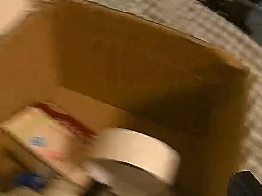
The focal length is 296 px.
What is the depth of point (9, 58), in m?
0.27
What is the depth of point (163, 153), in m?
0.24
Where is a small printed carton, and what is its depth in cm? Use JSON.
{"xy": [40, 138], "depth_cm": 29.6}
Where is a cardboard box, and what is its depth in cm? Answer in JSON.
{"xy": [70, 167], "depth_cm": 27.3}
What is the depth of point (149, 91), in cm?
33.5
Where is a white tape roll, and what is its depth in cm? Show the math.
Location: (140, 158)
Edge pixels: (90, 151), (175, 175)
Apparent span = √((175 - 90)² + (175 - 151)²) = 88 px
Real span ≈ 7.6 cm
Depth = focal length · real span / apparent span = 296 · 7.6 / 88 = 25.6 cm
